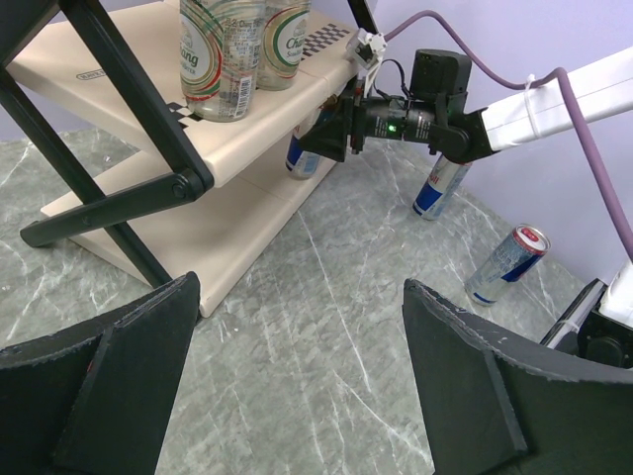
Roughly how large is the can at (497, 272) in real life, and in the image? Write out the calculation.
Actual size: about 14.0 cm
Endpoints: (472, 298), (540, 230)
Size in pixels = sqrt((540 - 472)^2 + (298 - 230)^2) = 96 px
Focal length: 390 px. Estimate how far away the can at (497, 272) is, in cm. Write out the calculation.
Depth = focal length * actual size / size in pixels = 390 * 14.0 / 96 = 56.9 cm
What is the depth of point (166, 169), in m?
0.578
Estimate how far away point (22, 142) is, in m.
0.580
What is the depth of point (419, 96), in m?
0.502
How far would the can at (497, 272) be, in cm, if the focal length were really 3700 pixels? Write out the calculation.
Depth = focal length * actual size / size in pixels = 3700 * 14.0 / 96 = 539.6 cm
